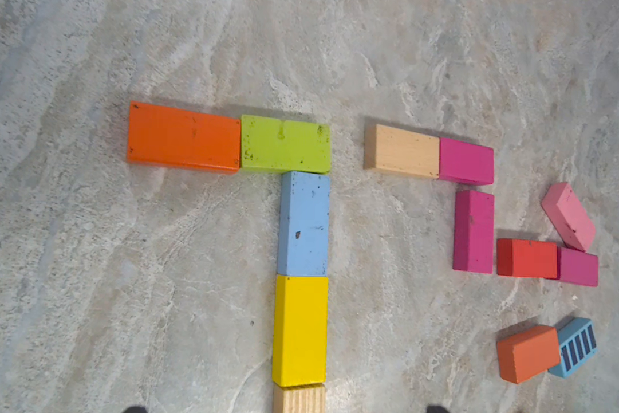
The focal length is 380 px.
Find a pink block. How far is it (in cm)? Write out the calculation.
Location: (561, 204)
Endpoints: (550, 188), (588, 248)
Span in the image = sqrt((588 - 550)^2 + (248 - 188)^2) = 71 px
Real span: about 6.6 cm
Distance = focal length * real span / span in the image = 380 * 6.6 / 71 = 35.3 cm
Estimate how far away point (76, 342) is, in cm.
19.7
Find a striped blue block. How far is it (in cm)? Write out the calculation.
Location: (576, 333)
Endpoints: (569, 375), (582, 318)
Span in the image = sqrt((582 - 569)^2 + (375 - 318)^2) = 58 px
Real span: about 5.1 cm
Distance = focal length * real span / span in the image = 380 * 5.1 / 58 = 33.4 cm
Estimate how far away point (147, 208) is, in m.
0.22
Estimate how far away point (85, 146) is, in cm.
20.5
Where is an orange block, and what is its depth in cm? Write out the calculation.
Location: (176, 137)
Endpoints: (128, 131), (240, 144)
Span in the image = sqrt((240 - 128)^2 + (144 - 131)^2) = 113 px
Real span: about 6.0 cm
Distance = focal length * real span / span in the image = 380 * 6.0 / 113 = 20.2 cm
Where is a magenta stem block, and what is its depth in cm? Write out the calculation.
Location: (473, 240)
Endpoints: (473, 272), (475, 191)
Span in the image = sqrt((475 - 473)^2 + (272 - 191)^2) = 81 px
Real span: about 5.9 cm
Distance = focal length * real span / span in the image = 380 * 5.9 / 81 = 27.7 cm
